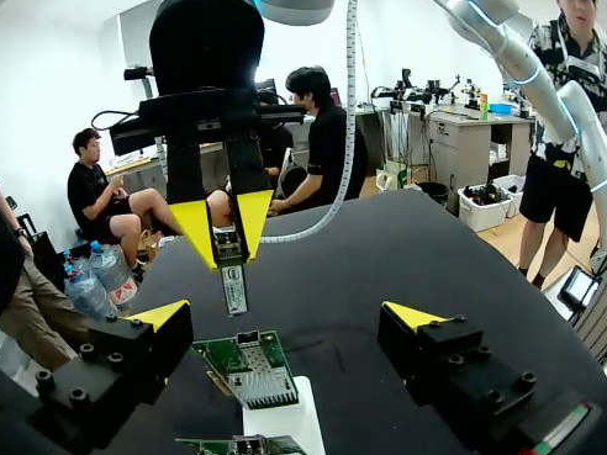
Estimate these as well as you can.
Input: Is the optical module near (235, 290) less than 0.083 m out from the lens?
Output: Nope.
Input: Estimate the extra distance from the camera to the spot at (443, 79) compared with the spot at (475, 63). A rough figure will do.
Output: The spot at (443, 79) is farther by 0.4 m.
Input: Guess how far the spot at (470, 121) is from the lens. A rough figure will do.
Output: Around 1.5 m.
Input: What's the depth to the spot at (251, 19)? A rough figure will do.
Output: 0.1 m, roughly.
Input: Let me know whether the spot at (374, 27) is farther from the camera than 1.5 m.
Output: Yep.
